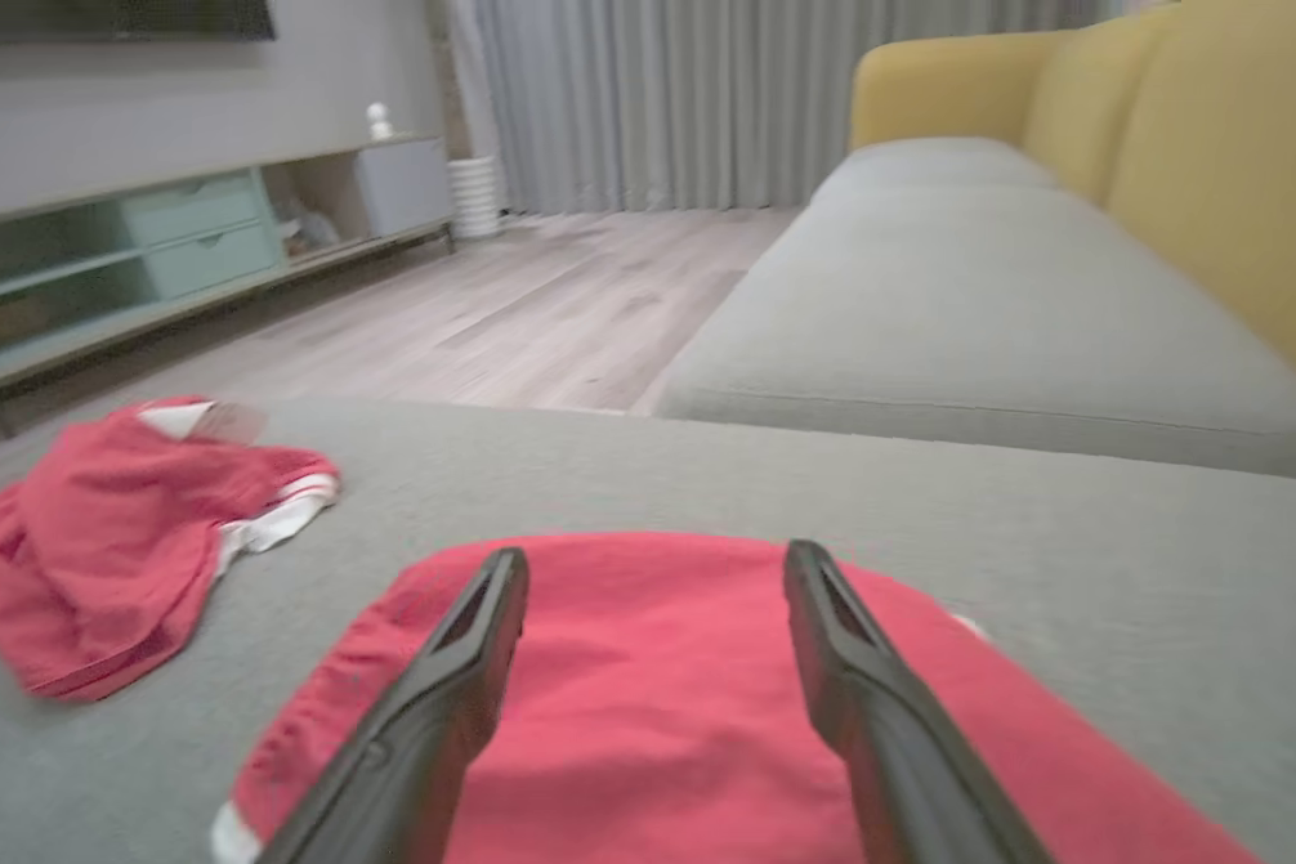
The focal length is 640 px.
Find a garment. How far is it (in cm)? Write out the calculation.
Position in the image: (110, 538)
Edge pixels: (0, 656), (223, 440)
Apparent span = sqrt((223 - 0)^2 + (656 - 440)^2) = 310 px
Real span ≈ 13.9 cm
Distance from the camera = focal length * real span / apparent span = 640 * 13.9 / 310 = 28.7 cm
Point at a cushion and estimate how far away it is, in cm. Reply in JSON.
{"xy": [946, 313], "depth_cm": 59.8}
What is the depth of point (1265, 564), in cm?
25.4
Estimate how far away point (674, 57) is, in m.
3.143
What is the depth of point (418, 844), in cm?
6.6
